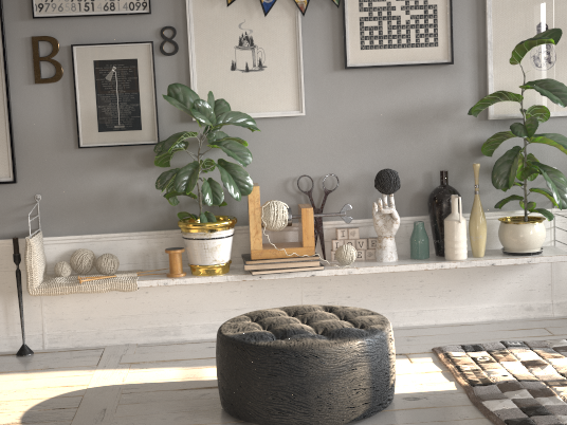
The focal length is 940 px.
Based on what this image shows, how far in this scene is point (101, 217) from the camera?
4900 millimetres

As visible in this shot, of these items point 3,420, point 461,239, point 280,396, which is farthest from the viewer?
point 461,239

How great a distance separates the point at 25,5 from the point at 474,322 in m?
2.88

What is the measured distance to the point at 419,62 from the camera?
4.90 m

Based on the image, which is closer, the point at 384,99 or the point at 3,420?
the point at 3,420

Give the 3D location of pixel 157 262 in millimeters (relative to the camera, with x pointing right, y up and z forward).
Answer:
(-667, -265, 4948)

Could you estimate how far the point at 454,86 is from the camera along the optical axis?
4951mm

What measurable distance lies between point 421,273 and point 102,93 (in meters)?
1.94

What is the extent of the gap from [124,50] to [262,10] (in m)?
0.74

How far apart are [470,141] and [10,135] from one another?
7.88 feet

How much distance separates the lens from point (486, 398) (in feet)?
12.3

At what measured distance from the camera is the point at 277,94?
4867 millimetres

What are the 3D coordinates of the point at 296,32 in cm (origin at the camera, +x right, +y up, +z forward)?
(7, 93, 484)

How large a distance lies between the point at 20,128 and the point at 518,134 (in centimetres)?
252

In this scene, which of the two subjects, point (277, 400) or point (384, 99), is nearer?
point (277, 400)

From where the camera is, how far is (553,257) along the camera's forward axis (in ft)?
15.7

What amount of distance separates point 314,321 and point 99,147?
1.66m

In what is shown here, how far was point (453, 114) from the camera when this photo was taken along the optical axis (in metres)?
4.97

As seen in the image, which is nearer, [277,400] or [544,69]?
[277,400]

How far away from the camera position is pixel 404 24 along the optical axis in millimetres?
4874

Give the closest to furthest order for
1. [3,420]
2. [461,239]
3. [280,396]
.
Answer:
[280,396]
[3,420]
[461,239]

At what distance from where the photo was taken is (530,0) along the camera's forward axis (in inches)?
193

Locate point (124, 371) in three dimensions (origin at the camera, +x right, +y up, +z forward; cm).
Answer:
(-76, -76, 446)
